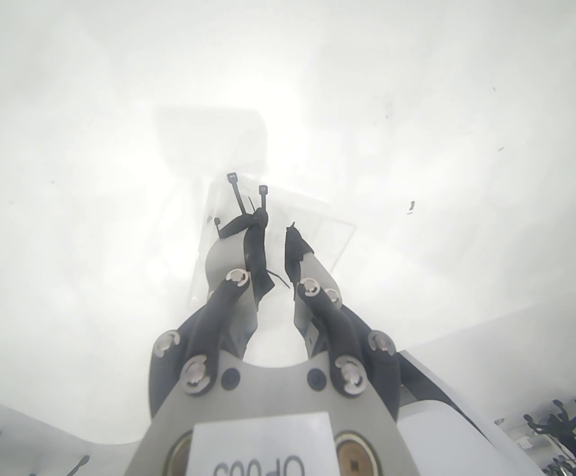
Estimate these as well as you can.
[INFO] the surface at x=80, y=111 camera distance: 12.1 centimeters
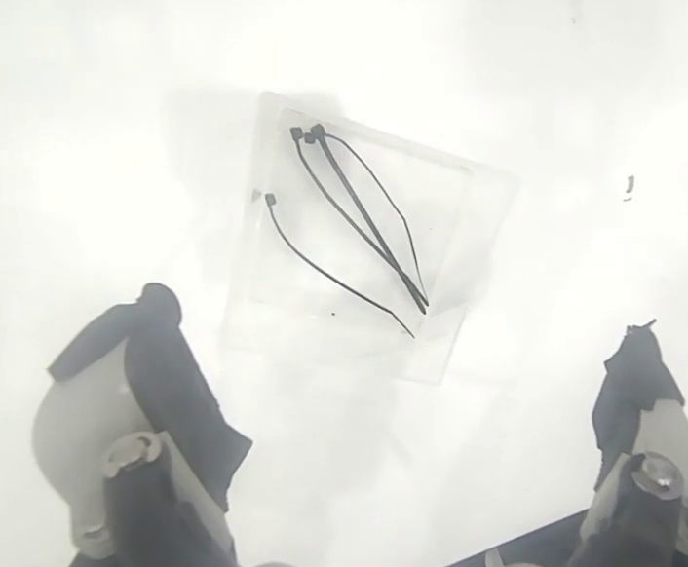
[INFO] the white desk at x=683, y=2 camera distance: 17.5 centimeters
